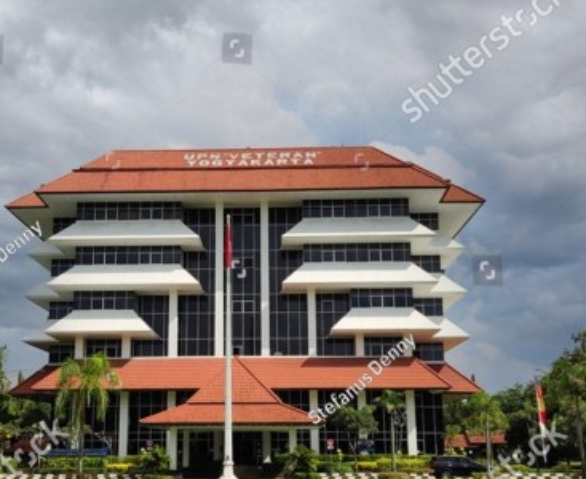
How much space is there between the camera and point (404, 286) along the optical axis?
57818mm

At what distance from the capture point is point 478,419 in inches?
2058

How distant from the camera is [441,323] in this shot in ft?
192

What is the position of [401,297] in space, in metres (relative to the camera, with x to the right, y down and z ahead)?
(7.91, 4.31, 57.76)

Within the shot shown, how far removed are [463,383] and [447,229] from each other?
1687cm

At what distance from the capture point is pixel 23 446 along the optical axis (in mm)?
68049

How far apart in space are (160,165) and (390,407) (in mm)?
27500

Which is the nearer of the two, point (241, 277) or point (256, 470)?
point (256, 470)

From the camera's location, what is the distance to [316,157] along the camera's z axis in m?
63.8

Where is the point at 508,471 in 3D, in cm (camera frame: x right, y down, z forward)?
(1244, 1344, 4520)

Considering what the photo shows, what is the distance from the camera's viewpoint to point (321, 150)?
64691mm

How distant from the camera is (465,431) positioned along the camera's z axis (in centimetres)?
5445

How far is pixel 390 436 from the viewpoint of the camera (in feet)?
174

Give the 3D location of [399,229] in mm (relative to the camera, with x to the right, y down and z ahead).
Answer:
(7878, -707, 58944)

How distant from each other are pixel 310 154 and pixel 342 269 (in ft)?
36.1

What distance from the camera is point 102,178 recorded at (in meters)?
60.0

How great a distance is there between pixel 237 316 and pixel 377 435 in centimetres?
1394

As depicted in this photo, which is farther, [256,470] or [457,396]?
[457,396]

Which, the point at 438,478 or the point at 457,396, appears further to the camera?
the point at 457,396

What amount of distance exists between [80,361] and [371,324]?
809 inches

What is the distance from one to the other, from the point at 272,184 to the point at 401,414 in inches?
758
